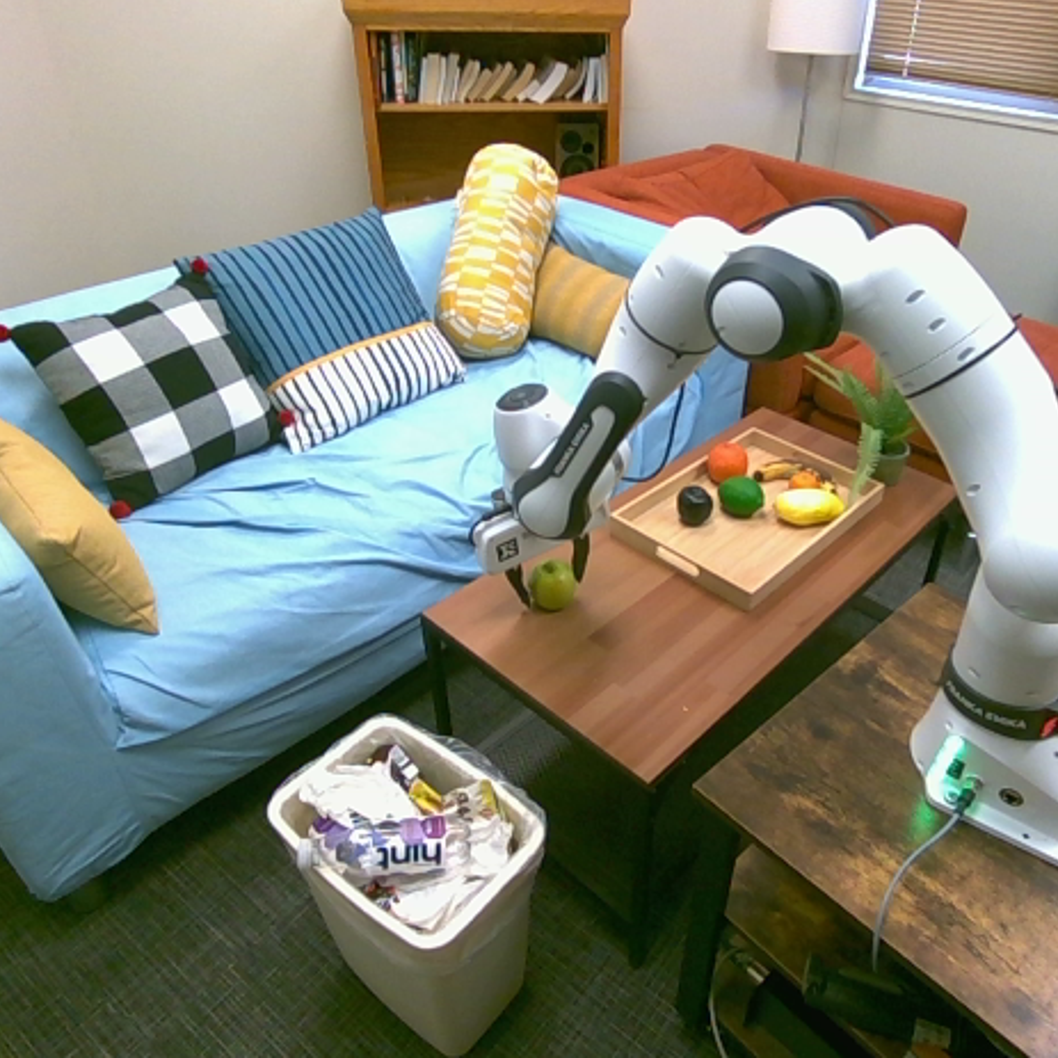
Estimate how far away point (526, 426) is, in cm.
112.3
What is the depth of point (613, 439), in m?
0.987
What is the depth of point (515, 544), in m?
1.246
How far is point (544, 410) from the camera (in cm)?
112.1
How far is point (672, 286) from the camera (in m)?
0.897
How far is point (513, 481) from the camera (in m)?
1.186
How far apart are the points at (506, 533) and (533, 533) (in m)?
0.046
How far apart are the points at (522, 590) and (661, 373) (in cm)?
47.4
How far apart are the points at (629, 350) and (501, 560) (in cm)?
41.4
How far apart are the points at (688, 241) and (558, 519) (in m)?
0.354
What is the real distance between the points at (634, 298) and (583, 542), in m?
0.467
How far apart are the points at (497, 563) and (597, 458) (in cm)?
30.6
